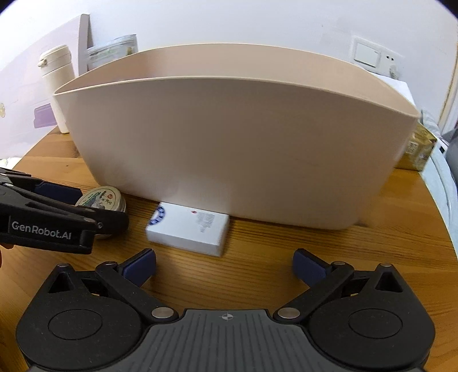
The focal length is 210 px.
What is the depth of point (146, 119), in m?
0.108
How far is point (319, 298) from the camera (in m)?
0.064
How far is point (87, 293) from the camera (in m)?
0.058
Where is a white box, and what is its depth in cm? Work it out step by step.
Location: (179, 226)
Endpoints: (182, 248), (190, 207)
Size in pixels = sqrt((190 - 182)**2 + (248 - 207)**2) = 42 px
Actual size ~ 3.2 cm
Distance from the camera = focal length * actual size / size in pixels = 210 * 3.2 / 42 = 16.0 cm
